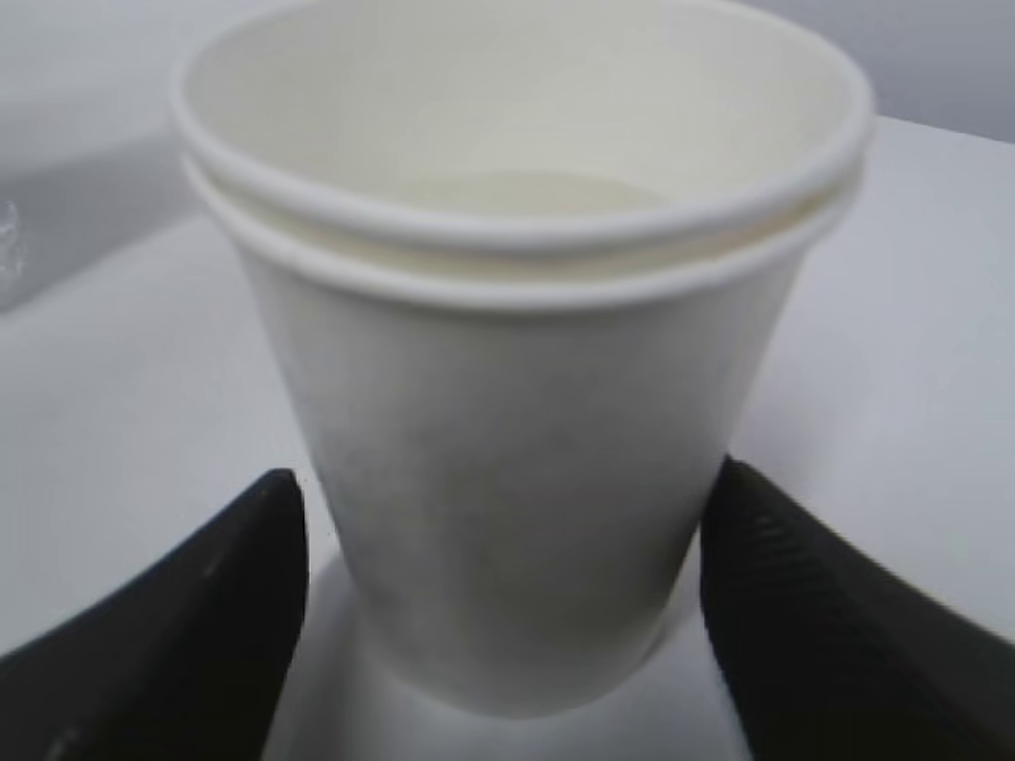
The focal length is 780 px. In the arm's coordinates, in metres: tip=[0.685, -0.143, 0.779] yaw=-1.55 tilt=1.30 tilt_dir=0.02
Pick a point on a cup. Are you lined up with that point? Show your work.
Cup: pixel (608, 138)
Going straight down, the gripper lands at: (498, 597)
Gap right in the image ≈ 0.016 m
Gap up in the image ≈ 0.041 m
Image right, in the arm's axes = (cos(yaw), sin(yaw)) = (cos(-1.55), sin(-1.55)) = (0.021, -1.000)
Image up, in the arm's axes = (-sin(yaw), cos(yaw)) = (1.000, 0.021)
Move = gap right * image right + gap up * image up = 0.016 * (0.021, -1.000) + 0.041 * (1.000, 0.021) = (0.041, -0.015) m
Goal = tip + move = (0.685, -0.143) + (0.041, -0.015) = (0.726, -0.158) m
Distance to move = sqrt(0.041^2 + (-0.015)^2) = 0.044 m
Lined up (within 0.02 m)? 0.044 >= 0.02, so no
